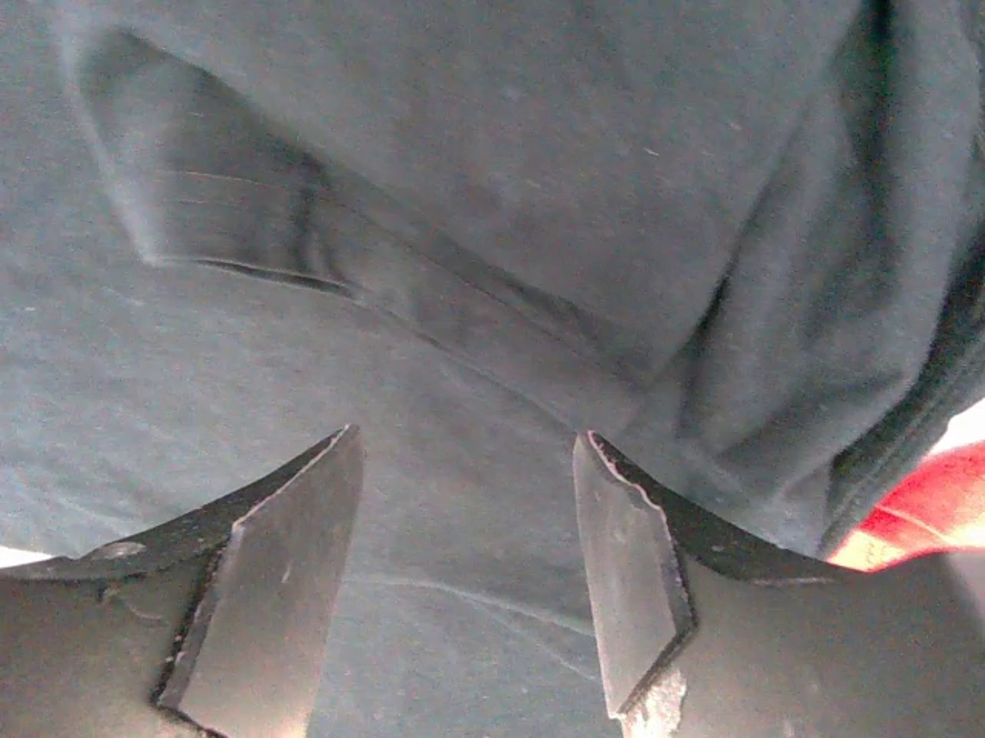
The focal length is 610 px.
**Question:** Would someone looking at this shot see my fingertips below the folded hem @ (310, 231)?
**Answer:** Yes.

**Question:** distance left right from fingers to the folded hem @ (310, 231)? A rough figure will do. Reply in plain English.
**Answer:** Centering the tool tip on the folded hem @ (310, 231) calls for a sideways translation of 0.04 meters to the left.

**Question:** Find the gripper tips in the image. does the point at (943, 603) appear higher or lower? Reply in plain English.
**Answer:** The point at (943, 603) is lower in the image.

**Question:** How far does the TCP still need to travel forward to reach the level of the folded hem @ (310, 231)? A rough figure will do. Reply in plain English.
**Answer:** The gripper's remaining advance to be level with the folded hem @ (310, 231) is 0.06 meters.

